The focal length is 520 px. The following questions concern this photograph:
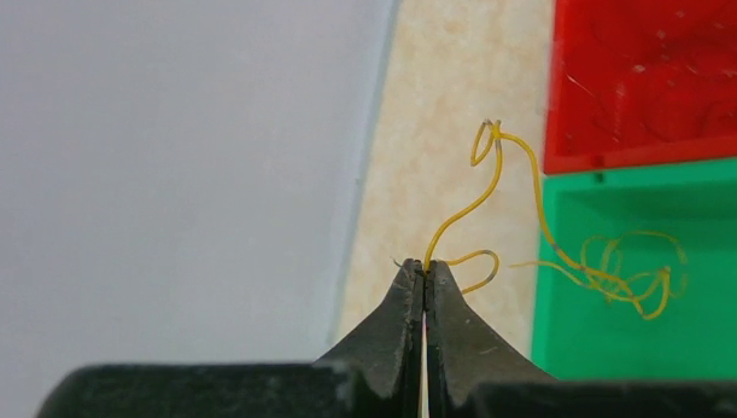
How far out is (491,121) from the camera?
1.395 ft

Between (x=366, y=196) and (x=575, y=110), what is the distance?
26.3 cm

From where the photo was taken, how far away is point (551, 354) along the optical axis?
0.887 feet

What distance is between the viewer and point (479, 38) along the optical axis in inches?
18.12

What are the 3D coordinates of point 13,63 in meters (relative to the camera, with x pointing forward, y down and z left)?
(0.373, -0.097, 0.235)

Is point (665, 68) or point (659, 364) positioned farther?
point (665, 68)

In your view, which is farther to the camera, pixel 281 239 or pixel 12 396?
pixel 281 239

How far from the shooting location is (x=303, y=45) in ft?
1.693

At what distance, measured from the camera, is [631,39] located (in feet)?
1.054

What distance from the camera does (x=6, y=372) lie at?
379mm

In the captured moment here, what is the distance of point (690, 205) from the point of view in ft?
0.890

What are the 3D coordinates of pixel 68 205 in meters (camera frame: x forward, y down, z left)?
(0.397, -0.002, 0.213)

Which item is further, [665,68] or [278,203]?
[278,203]

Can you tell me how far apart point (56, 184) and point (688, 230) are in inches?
16.75

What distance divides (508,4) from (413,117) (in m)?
0.134

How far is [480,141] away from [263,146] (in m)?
0.200

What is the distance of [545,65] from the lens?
1.314 ft
